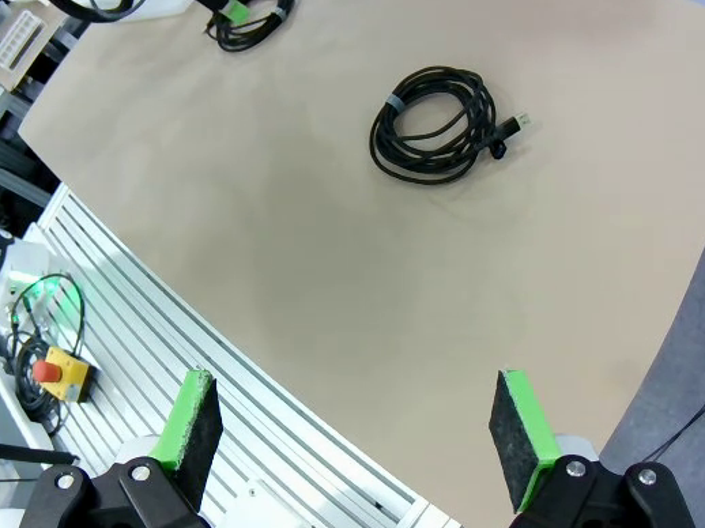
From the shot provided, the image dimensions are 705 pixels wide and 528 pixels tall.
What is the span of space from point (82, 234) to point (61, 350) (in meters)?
0.270

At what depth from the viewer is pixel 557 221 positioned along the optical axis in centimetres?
41.6

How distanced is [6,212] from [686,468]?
2954mm

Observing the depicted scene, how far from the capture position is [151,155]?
25.80 inches

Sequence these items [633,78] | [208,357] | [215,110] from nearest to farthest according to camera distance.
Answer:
[633,78] < [215,110] < [208,357]

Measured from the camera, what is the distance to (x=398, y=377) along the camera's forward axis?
427 millimetres

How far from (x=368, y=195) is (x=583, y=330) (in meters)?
0.248

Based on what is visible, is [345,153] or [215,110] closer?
[345,153]

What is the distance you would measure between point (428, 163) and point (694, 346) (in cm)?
106.9

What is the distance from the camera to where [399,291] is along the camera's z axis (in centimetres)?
45.3

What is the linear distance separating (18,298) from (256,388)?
23.49 inches

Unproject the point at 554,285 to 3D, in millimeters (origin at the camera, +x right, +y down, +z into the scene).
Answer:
(174, 18, 400)

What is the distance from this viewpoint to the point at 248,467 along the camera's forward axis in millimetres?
609

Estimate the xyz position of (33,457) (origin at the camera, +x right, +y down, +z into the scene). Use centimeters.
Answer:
(-48.6, 30.0, 59.9)

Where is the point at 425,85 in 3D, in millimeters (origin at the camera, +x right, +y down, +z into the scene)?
(78, -190, 497)

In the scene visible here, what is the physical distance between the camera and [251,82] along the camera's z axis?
623 millimetres

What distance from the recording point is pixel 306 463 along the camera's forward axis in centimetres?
58.3

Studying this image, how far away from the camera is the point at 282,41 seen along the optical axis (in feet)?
2.060

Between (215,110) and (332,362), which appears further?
(215,110)

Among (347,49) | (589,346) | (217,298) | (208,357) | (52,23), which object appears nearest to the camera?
(589,346)

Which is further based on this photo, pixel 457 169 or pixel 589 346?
pixel 457 169

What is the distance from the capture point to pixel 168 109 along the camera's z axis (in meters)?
0.677

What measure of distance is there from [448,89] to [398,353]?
0.899ft
